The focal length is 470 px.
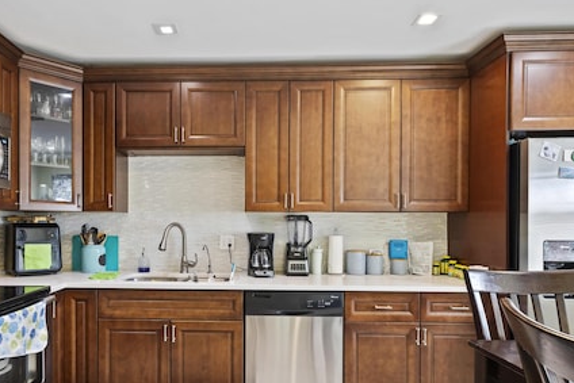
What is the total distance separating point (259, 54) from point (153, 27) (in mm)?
745

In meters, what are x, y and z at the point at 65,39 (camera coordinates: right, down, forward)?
(-1.38, -0.94, 2.84)

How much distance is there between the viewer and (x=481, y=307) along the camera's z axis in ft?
5.99

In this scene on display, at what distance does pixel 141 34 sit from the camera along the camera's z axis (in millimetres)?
2802

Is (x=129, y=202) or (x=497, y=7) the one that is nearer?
(x=497, y=7)

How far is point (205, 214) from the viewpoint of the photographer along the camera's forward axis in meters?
3.51

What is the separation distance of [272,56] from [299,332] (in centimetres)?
181

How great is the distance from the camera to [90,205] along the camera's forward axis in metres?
3.13

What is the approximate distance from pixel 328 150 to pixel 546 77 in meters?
1.31

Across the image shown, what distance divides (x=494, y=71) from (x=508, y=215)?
0.89 m

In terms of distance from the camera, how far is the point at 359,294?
2.91 meters

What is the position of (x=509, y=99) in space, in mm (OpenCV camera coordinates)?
(1277, -524, 2943)

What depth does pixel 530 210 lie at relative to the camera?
108 inches

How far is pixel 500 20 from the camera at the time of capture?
2846mm

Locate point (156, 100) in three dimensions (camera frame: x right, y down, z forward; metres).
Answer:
(-0.92, -0.63, 3.24)

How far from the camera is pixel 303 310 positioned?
2.86 m

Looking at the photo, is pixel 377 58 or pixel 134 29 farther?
pixel 377 58

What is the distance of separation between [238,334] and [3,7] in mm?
2267

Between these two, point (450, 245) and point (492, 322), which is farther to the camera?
point (450, 245)

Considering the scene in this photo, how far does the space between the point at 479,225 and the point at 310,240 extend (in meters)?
1.12

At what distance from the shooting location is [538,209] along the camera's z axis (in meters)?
2.74
